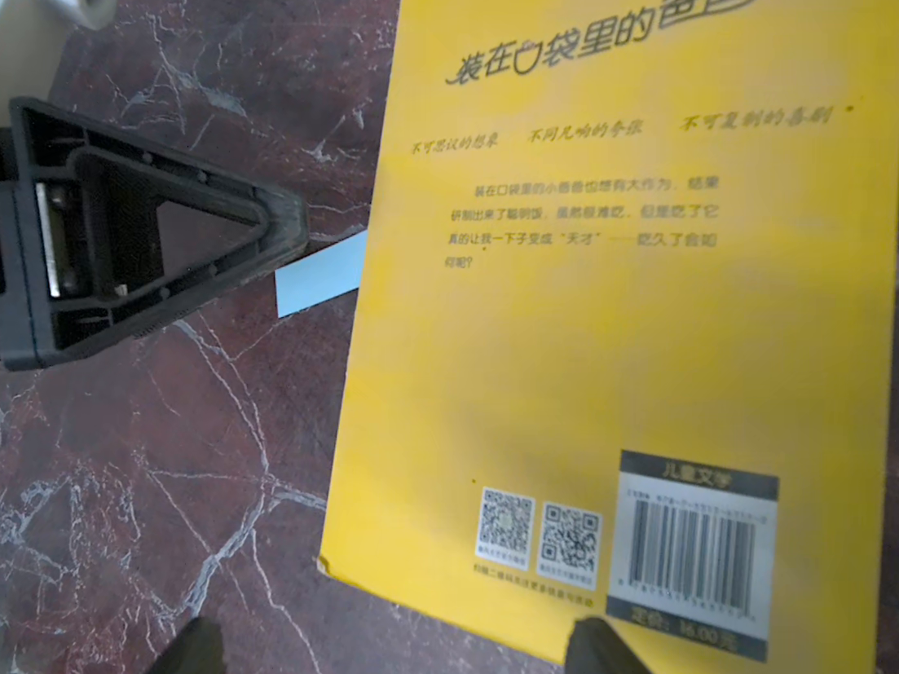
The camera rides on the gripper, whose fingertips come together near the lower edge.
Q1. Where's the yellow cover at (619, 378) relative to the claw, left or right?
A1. Right

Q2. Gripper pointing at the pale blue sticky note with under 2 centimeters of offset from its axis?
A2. No

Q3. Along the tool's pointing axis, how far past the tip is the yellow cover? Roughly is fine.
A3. 6 centimeters

